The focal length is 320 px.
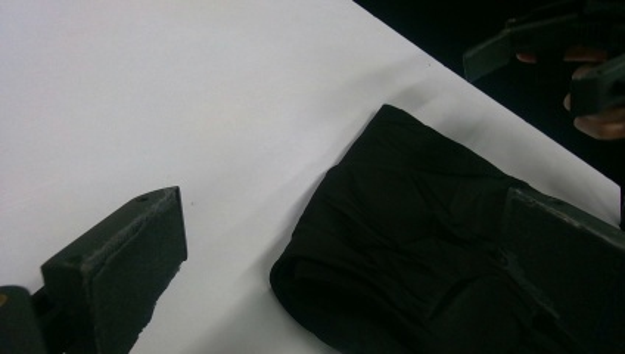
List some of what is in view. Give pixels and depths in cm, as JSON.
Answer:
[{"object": "cloth", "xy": [413, 221], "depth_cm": 20.3}]

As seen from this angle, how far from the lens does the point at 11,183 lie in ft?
0.464

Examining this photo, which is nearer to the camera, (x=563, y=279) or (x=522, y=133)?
(x=563, y=279)

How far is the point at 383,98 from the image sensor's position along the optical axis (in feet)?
1.011

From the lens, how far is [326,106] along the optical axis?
26.6cm

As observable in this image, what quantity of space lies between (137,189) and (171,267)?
99 mm

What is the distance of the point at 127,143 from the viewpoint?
0.577ft

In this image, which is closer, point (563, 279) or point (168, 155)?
point (563, 279)

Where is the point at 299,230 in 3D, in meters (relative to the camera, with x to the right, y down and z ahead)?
(-0.006, 0.027, 0.163)

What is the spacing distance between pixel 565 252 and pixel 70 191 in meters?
0.186

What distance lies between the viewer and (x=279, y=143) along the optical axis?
21.8 cm

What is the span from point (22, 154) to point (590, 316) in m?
0.216

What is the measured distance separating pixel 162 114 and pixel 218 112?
35mm

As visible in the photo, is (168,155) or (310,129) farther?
(310,129)

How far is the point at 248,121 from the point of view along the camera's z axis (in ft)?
0.725

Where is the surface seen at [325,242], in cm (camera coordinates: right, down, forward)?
(0.6, 3.3, 16.3)

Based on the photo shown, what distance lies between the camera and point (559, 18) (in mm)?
230

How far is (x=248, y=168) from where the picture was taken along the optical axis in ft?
0.640
